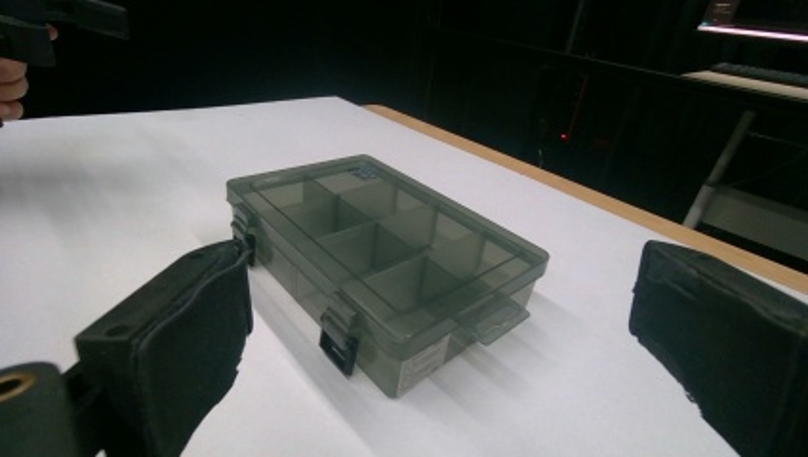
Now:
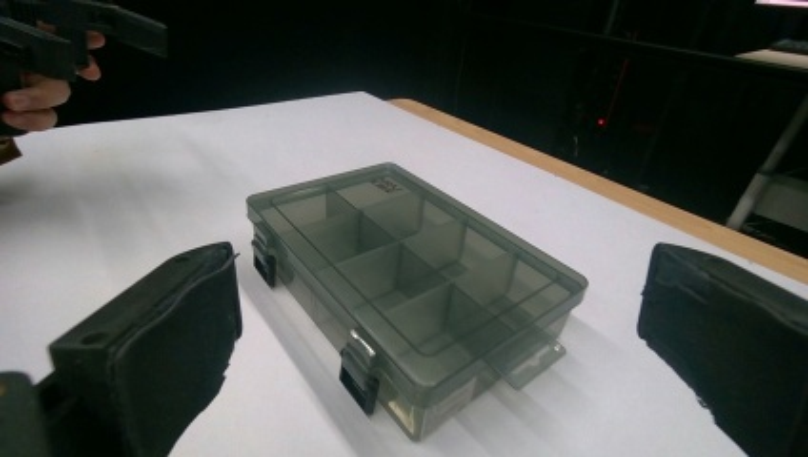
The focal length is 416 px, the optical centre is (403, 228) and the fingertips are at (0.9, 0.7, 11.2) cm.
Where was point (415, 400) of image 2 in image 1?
[392, 352]
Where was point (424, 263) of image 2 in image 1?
[398, 240]
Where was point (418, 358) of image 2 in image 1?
[395, 316]
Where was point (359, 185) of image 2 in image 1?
[335, 174]
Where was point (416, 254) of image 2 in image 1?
[391, 232]
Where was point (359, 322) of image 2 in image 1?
[339, 286]
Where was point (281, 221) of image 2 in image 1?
[262, 202]
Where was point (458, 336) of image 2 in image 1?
[432, 298]
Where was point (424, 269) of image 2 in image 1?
[398, 245]
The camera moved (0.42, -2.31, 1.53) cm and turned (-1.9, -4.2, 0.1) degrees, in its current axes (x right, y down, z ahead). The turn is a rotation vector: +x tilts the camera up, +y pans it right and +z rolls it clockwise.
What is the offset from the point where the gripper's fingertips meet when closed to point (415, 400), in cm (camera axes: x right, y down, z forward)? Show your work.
In image 1: (392, 352)
Lens distortion: small
With the camera's turn undone = (392, 352) rotated by (1.9, 4.2, -0.1) degrees = (423, 337)
Disparity in y = 337 - 400 = -63 px
Pixels from centre = 337 - 228 = 109 px
Depth = (focal length × move down - pixels from centre × move ahead) / disparity = (416 × (-2.31) - 109 × 1.53) / (-63) = (-960.96 - 166.77) / (-63) = -1127.73 / (-63) = 17.9 cm
Right of the camera = (x - centre x) × depth / focal length = (415 - 403) × 17.9 / 416 = 0.5 cm
Down from the camera = (y - centre y) × depth / focal length = (400 - 228) × 17.9 / 416 = 7.4 cm
From the fingertips = (right, down, depth) - fingertips = (0.5, 7.4, 17.9) - (0.9, 0.7, 11.2) = (-0.4, 6.7, 6.7) cm
Between the fingers? no
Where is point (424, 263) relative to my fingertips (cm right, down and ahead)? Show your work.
In image 1: (398, 240)
Lens distortion: small
With the camera's turn undone = (398, 240) rotated by (1.9, 4.2, -0.1) degrees = (429, 226)
Disparity in y = 226 - 263 = -37 px
Pixels from centre = 226 - 228 = -2 px
Depth = (focal length × move down - pixels from centre × move ahead) / disparity = (416 × (-2.31) - (-2) × 1.53) / (-37) = (-960.96 - (-3.06)) / (-37) = -957.9 / (-37) = 25.9 cm
Right of the camera = (x - centre x) × depth / focal length = (424 - 403) × 25.9 / 416 = 1.3 cm
Down from the camera = (y - centre y) × depth / focal length = (263 - 228) × 25.9 / 416 = 2.2 cm
From the fingertips = (right, down, depth) - fingertips = (1.3, 2.2, 25.9) - (0.9, 0.7, 11.2) = (0.4, 1.5, 14.7) cm
Between the fingers? no
